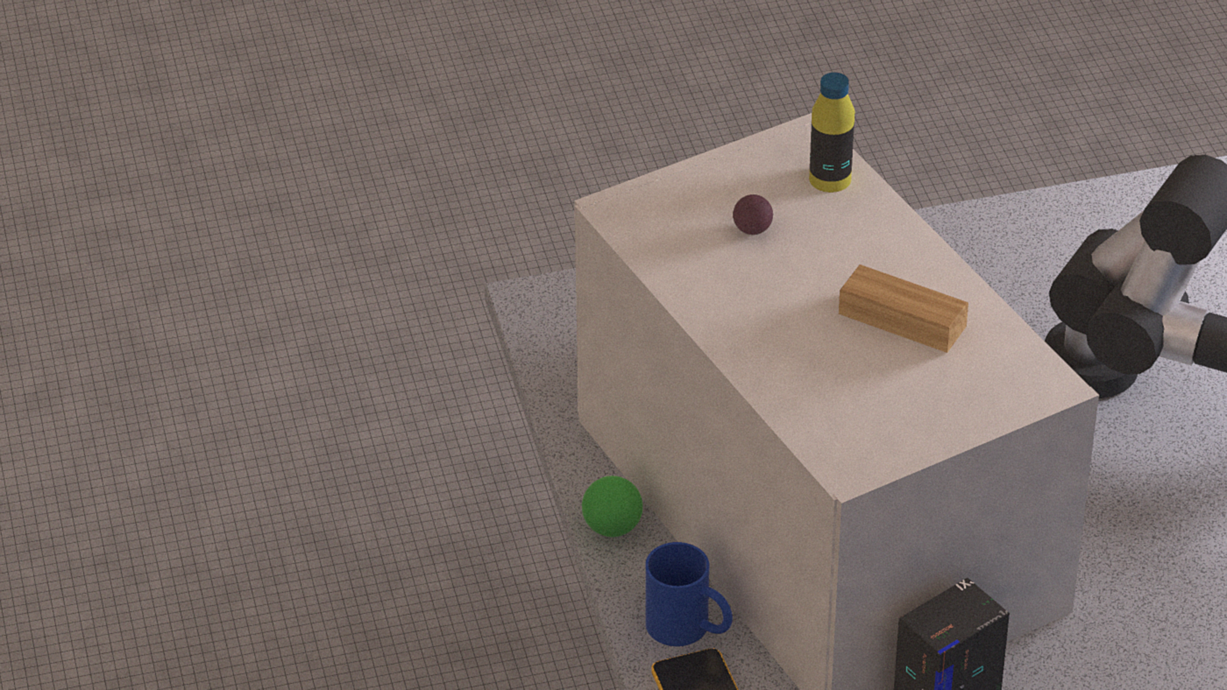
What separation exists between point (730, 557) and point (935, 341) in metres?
0.33

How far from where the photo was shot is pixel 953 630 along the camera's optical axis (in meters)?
3.43

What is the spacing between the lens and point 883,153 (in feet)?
17.87

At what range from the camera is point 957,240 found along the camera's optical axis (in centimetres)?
410.9

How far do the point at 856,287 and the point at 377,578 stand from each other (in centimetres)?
142.8

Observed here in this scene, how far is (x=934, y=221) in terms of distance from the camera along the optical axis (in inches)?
162.81

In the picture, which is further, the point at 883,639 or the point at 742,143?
the point at 742,143

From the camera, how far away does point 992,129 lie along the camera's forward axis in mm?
5491

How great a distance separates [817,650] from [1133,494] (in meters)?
0.49

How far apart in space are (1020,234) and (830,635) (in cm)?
82.3

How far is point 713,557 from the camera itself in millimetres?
3662

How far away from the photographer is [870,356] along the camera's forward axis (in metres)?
3.49

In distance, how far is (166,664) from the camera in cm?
464.6

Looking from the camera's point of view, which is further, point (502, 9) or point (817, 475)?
point (502, 9)

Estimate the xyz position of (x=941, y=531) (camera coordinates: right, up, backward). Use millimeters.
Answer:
(329, -188, -3445)

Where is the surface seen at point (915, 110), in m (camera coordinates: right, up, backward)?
(0.486, 0.378, -5.527)

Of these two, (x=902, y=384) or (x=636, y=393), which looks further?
(x=636, y=393)

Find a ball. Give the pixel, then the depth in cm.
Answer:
[612, 506], 369.8 cm
